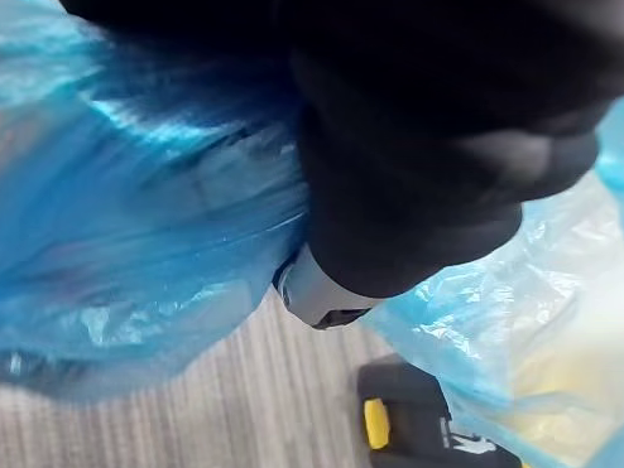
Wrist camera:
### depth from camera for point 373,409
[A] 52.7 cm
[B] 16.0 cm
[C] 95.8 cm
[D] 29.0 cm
[C]

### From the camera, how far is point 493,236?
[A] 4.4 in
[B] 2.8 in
[B]

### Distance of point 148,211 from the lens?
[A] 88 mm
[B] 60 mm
[A]

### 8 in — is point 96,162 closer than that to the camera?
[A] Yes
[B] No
[A]

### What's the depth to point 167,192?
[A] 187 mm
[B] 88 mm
[B]

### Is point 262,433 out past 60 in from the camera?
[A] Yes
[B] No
[B]

